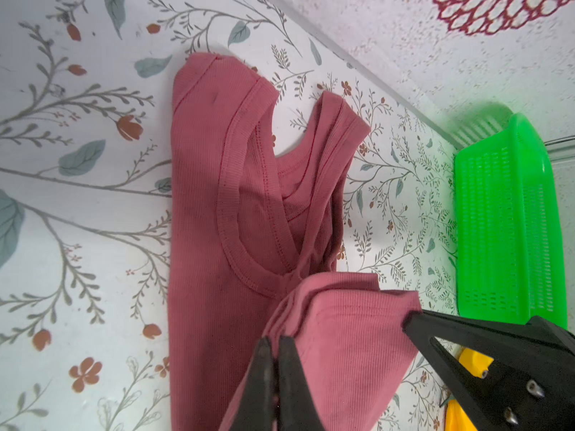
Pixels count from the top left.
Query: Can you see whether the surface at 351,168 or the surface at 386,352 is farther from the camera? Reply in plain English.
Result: Between the surface at 351,168 and the surface at 386,352, the one lying at greater depth is the surface at 351,168.
